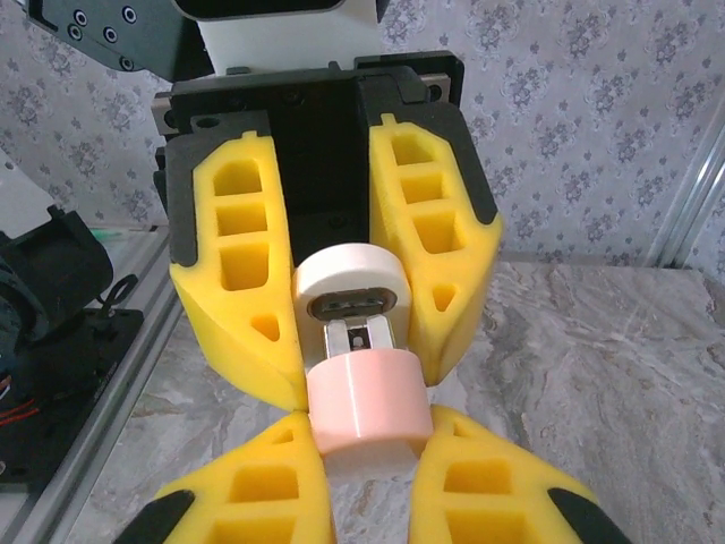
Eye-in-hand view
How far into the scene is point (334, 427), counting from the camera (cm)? Maybe 7.4 cm.
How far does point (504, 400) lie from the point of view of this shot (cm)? Looks like 40.8 cm.
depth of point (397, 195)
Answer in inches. Roughly 4.2 in.
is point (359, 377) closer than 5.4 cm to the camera No.
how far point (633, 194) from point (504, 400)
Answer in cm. Looks like 44.7 cm.
